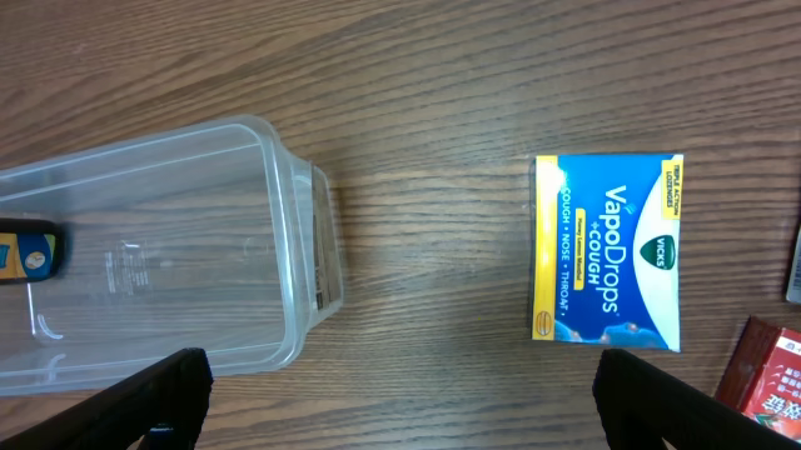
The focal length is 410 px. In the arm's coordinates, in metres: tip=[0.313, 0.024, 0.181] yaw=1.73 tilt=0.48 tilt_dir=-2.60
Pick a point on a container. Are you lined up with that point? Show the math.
Container: at (190, 208)
Going straight down, the gripper lands at: (451, 278)
Gap right in the picture ≈ -0.212 m
Gap up in the picture ≈ 0.050 m
Picture right, in the arm's axes = (cos(yaw), sin(yaw)) = (cos(1.73), sin(1.73)) = (-0.159, 0.987)
Picture up, in the arm's axes = (-sin(yaw), cos(yaw)) = (-0.987, -0.159)
Move = gap right · picture right + gap up · picture up = -0.212 · (-0.159, 0.987) + 0.050 · (-0.987, -0.159) = (-0.016, -0.217) m
New position = tip + move = (0.313, 0.024) + (-0.016, -0.217) = (0.297, -0.193) m
Length of the move = √((-0.016)² + (-0.217)²) = 0.218 m
Lined up (within 0.02 m)? 0.218 ≥ 0.02, so no
